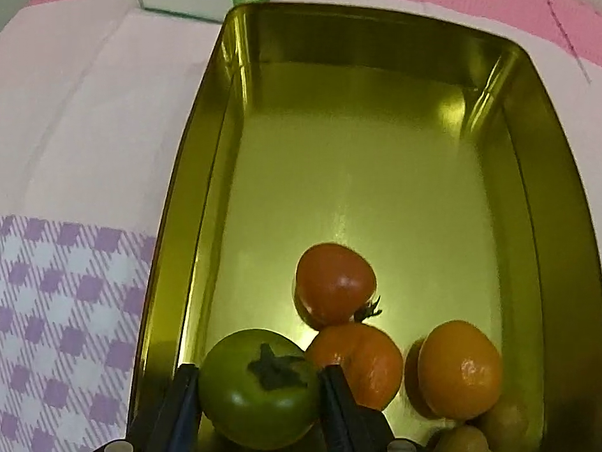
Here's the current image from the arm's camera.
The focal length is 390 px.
Input: How wide is the green tomato from the gripper's point of view? Say it as you would aloud.
Output: Three centimetres
Input: From where this photo was taken, how far away is the green tomato? Say it as you would aloud.
Output: Ten centimetres
Input: From the camera, how far is the gold tin? Say it as you would aloud.
Output: Thirteen centimetres
Input: How far from the green tomato located at (257, 394) is the gold tin located at (576, 250)? Say it as you would aloud.
Output: Fifteen centimetres
